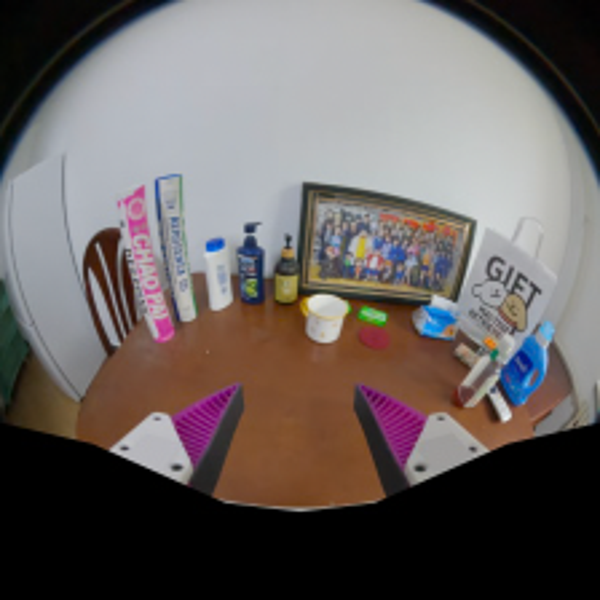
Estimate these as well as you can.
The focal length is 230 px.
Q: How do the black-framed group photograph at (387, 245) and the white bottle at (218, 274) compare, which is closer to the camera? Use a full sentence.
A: Looking at the black-framed group photograph at (387, 245) and the white bottle at (218, 274), what sits nearer the lens is the white bottle.
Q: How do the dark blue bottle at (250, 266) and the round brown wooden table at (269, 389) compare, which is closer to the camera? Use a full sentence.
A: Looking at the dark blue bottle at (250, 266) and the round brown wooden table at (269, 389), what sits nearer the lens is the round brown wooden table.
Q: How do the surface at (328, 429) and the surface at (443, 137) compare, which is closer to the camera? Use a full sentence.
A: Looking at the surface at (328, 429) and the surface at (443, 137), what sits nearer the lens is the surface at (328, 429).
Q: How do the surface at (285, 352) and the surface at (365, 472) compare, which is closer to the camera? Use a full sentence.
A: Looking at the surface at (285, 352) and the surface at (365, 472), what sits nearer the lens is the surface at (365, 472).
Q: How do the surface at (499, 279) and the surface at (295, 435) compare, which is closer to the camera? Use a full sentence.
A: Looking at the surface at (499, 279) and the surface at (295, 435), what sits nearer the lens is the surface at (295, 435).
